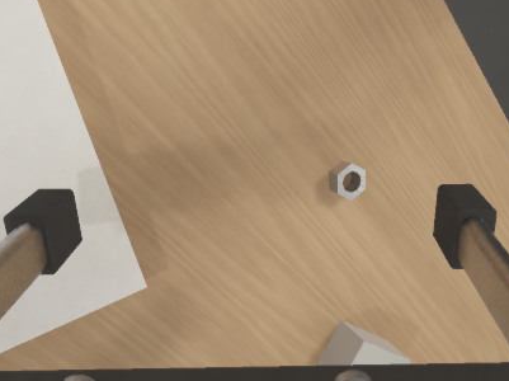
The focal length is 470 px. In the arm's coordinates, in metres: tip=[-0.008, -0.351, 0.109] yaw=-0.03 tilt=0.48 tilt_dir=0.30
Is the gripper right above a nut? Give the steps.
Nut: pixel (354, 182)
Going straight down, the gripper lands at: (211, 178)
Offset right in the picture: about 0.056 m
Offset up in the picture: about -0.008 m
Picture right, in the arm's axes = (cos(yaw), sin(yaw)) = (cos(-0.03), sin(-0.03)) = (1.000, -0.030)
Picture up, in the arm's axes = (-sin(yaw), cos(yaw)) = (0.030, 1.000)
Move = offset right * picture right + offset up * picture up = 0.056 * (1.000, -0.030) + (-0.008) * (0.030, 1.000) = (0.056, -0.010) m
Goal = tip + move = (-0.008, -0.351) + (0.056, -0.010) = (0.048, -0.361) m
Distance to move = sqrt(0.056^2 + (-0.010)^2) = 0.057 m
Lined up (within 0.02 m)? 0.057 >= 0.02, so no
